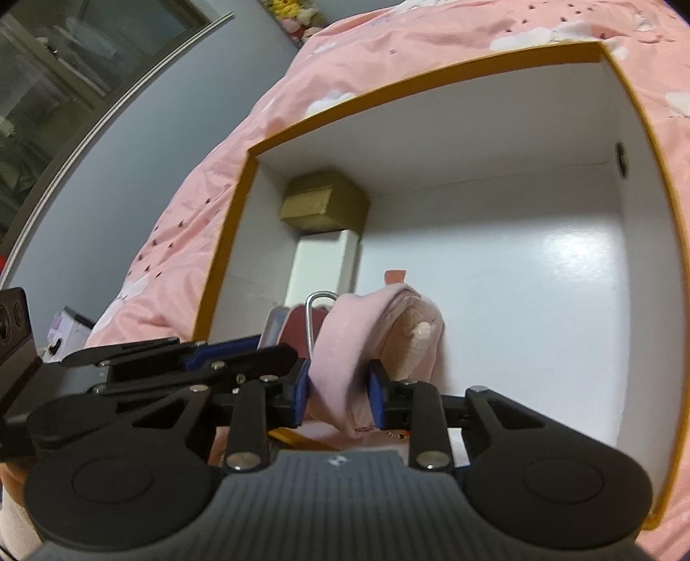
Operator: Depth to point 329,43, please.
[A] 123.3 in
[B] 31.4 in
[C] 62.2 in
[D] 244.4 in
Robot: [B]
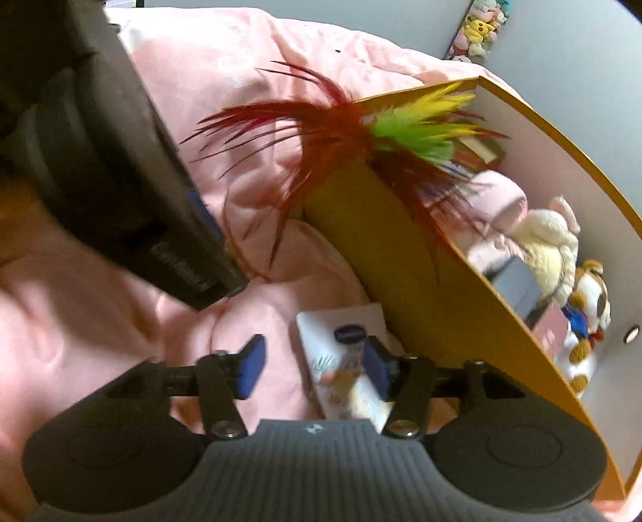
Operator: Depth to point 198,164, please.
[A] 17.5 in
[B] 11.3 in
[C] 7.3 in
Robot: [C]
